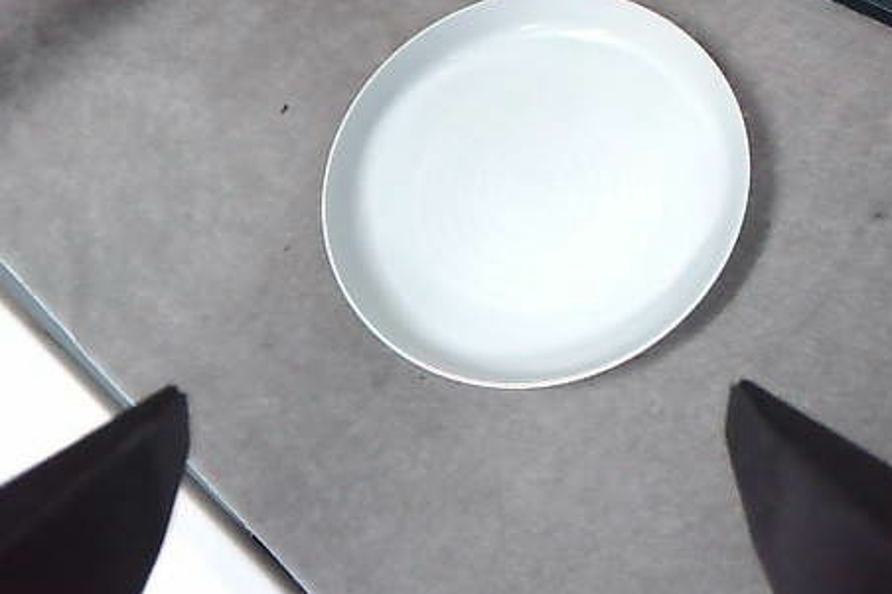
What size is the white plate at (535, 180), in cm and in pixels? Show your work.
Real size ~ 18.4 cm
Edges: (384, 340), (687, 37)
Size in pixels = sqrt((687 - 384)**2 + (340 - 37)**2) = 429 px
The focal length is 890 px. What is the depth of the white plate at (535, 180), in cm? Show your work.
Depth = focal length * real size / size in pixels = 890 * 18.4 / 429 = 38.2 cm
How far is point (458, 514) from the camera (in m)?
0.352
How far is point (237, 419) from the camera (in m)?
0.395
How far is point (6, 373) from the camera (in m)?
0.440
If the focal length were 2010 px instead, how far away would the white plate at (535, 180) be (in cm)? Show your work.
Depth = focal length * real size / size in pixels = 2010 * 18.4 / 429 = 86.2 cm
